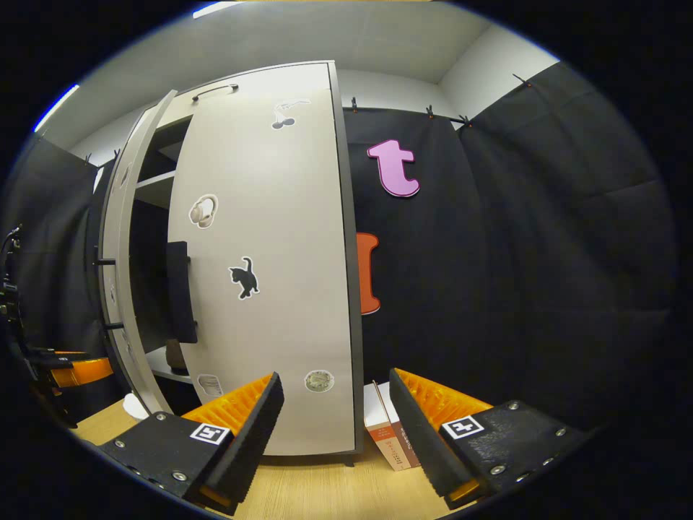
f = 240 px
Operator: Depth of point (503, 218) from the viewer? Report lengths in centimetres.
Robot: About 78.1 cm from the camera.
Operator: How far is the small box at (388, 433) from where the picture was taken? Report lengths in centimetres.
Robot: I'd estimate 30.3 cm.
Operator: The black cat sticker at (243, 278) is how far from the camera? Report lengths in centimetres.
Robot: Around 28.7 cm.
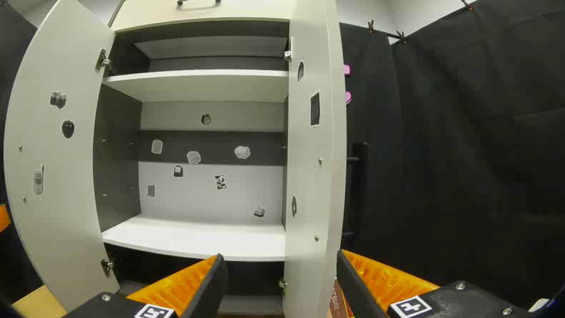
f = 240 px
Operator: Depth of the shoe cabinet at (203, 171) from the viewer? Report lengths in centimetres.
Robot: About 79.6 cm from the camera.
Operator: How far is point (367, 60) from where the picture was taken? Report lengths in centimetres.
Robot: I'd estimate 109.4 cm.
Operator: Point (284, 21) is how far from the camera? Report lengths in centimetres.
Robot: Around 53.3 cm.
